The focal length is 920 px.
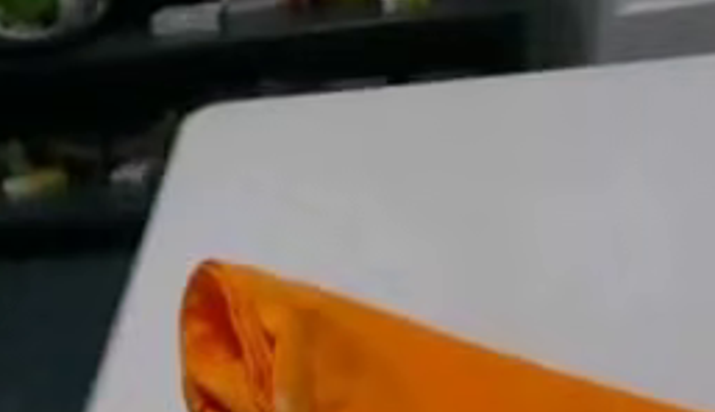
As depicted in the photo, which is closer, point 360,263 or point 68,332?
point 360,263

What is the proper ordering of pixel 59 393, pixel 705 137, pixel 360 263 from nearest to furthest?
pixel 360 263 → pixel 705 137 → pixel 59 393

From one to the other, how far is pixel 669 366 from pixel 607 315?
0.04 meters

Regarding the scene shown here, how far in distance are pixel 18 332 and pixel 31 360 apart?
11.0 centimetres

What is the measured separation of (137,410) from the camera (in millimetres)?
382

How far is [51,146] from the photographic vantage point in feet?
6.49

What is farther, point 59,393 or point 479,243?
point 59,393

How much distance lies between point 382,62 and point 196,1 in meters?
0.41

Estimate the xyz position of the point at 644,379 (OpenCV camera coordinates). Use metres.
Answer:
(0.111, 0.069, 0.375)

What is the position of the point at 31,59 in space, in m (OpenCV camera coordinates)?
(-0.620, -0.278, 1.693)

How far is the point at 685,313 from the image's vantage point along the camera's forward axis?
16.08 inches

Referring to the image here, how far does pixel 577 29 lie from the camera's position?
1714 millimetres

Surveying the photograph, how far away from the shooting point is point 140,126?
2.01m

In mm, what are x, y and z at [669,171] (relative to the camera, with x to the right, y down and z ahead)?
(160, -17, 507)

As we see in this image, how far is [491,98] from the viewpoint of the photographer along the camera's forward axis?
0.60m

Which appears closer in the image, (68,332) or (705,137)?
(705,137)

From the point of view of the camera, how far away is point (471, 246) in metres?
0.47

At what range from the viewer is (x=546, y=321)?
0.41 m

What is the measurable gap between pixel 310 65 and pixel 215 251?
4.961 ft

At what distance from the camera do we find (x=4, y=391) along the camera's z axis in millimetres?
1638

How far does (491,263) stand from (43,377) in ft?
4.62

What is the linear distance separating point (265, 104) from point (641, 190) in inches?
10.09

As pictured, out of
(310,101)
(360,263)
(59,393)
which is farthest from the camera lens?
(59,393)
